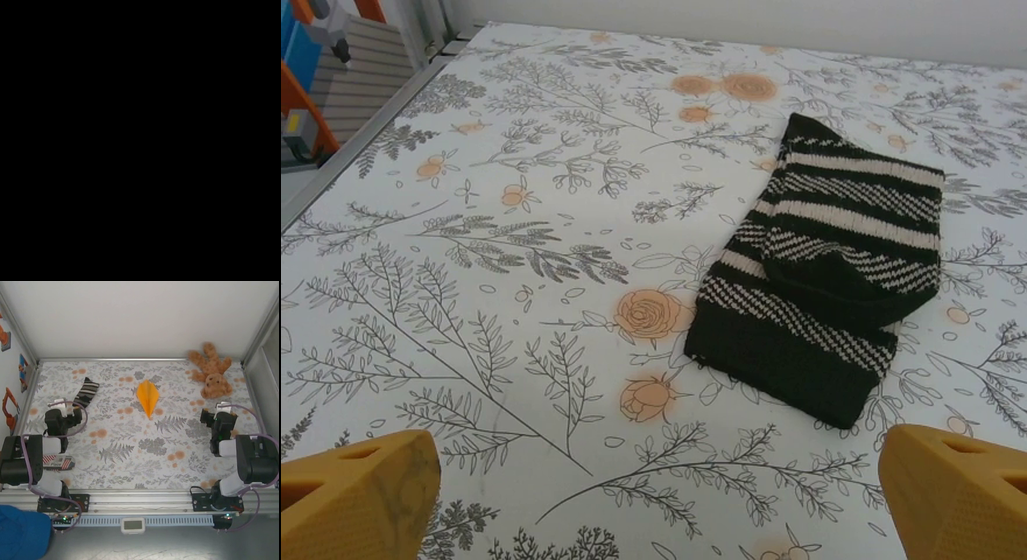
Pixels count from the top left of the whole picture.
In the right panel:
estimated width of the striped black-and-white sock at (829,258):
8.5 cm
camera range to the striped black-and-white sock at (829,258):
20.4 cm
